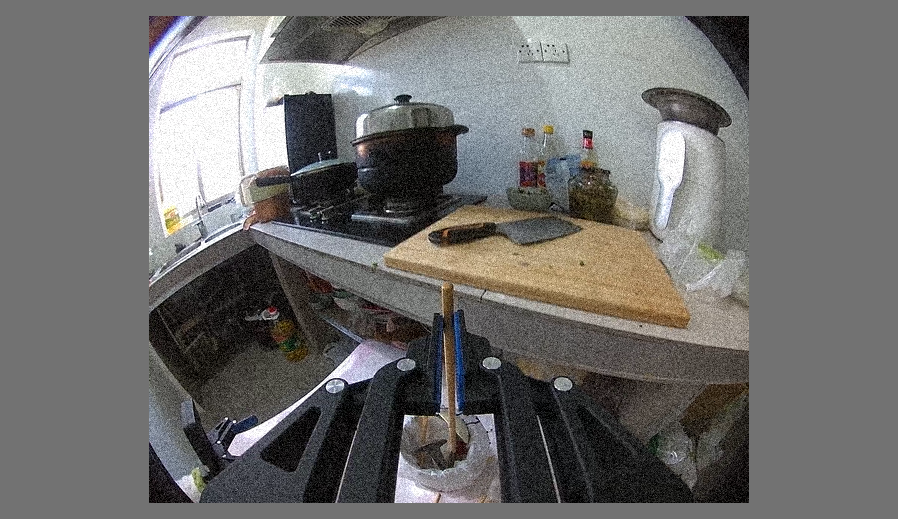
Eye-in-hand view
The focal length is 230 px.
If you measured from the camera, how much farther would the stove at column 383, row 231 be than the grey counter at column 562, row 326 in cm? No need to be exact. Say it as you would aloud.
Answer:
Twenty-five centimetres.
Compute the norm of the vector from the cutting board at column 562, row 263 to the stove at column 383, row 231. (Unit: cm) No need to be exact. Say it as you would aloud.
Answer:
Thirty-five centimetres.
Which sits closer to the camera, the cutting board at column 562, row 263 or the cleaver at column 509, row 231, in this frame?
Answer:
The cutting board.
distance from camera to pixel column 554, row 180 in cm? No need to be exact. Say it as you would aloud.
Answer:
Fifty-four centimetres.
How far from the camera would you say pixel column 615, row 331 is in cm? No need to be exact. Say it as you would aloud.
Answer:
Nineteen centimetres.
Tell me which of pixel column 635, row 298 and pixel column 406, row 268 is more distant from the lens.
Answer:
Pixel column 406, row 268.
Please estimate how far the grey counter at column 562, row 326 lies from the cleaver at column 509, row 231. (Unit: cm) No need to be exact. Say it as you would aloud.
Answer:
Twenty centimetres.
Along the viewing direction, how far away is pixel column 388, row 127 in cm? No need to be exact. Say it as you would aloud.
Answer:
Forty-two centimetres.
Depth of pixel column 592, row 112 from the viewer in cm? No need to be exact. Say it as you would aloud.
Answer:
Forty-seven centimetres.
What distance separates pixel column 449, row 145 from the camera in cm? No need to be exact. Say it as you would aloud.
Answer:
Fifty centimetres.
